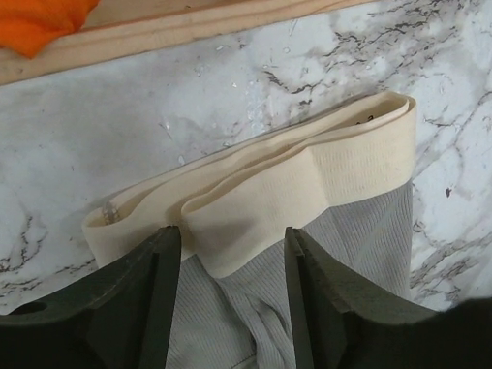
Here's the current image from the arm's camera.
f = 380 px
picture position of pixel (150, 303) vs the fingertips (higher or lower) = lower
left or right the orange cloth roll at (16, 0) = left
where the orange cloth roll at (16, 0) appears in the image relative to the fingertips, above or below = above
